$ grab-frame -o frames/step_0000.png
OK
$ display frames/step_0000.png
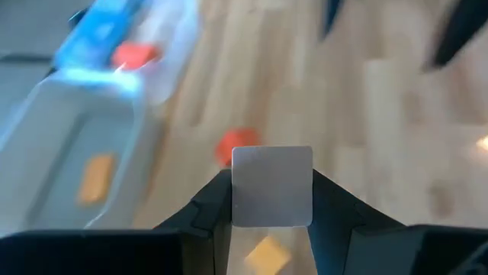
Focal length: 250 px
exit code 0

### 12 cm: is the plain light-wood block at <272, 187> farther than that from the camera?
no

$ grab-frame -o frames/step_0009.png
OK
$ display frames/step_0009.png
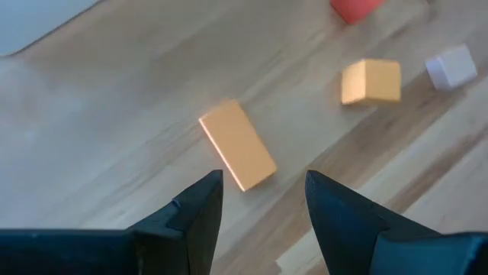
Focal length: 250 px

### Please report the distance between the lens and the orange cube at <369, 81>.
18.0 cm

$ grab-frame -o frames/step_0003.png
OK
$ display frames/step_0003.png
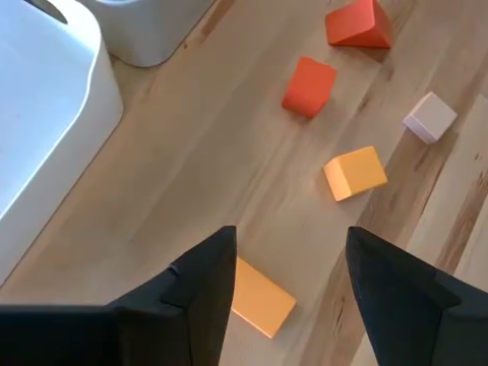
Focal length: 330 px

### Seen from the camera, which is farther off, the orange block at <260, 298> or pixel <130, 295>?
the orange block at <260, 298>

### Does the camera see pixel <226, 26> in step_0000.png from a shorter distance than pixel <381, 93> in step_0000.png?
no

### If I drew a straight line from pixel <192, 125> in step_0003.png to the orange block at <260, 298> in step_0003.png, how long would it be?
13.6 cm

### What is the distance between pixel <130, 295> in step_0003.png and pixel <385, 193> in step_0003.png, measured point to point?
23.6 cm

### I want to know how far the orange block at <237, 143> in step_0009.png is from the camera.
17.6 cm

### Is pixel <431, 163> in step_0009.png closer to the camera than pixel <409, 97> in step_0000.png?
yes

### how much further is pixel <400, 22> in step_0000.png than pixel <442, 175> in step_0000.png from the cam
11.3 cm

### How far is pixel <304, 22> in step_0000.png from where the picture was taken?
41.6 cm

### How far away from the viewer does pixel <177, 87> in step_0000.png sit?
38.5 cm

